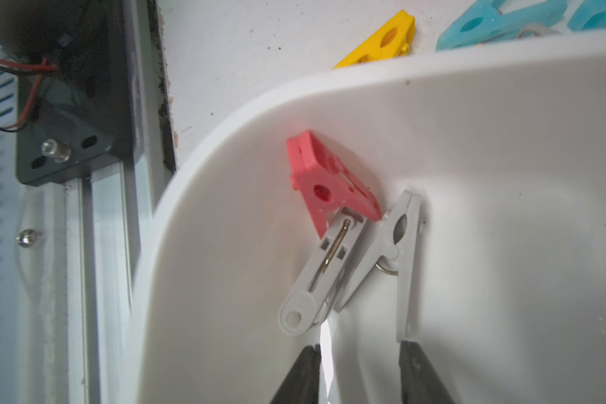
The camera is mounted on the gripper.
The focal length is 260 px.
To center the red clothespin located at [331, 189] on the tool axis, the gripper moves 0.7 cm left and 5.3 cm up.
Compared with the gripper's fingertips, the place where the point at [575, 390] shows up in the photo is lower.
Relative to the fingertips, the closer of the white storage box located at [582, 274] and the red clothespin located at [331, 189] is the red clothespin.
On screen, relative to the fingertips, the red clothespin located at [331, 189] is higher.
